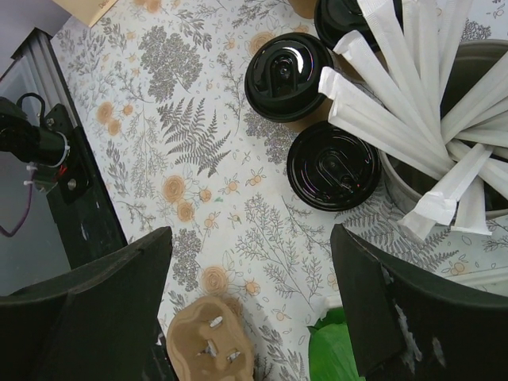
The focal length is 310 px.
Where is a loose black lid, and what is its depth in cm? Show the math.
Position in the image: (333, 165)
Edges: (289, 148), (372, 192)
Span in the image = √((372 - 289)² + (192 - 148)²) = 94 px
True span ≈ 9.0 cm
Depth = focal length × true span / span in the image = 310 × 9.0 / 94 = 29.7 cm
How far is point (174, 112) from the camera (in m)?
0.48
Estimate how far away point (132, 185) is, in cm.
49.2
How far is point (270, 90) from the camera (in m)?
0.29
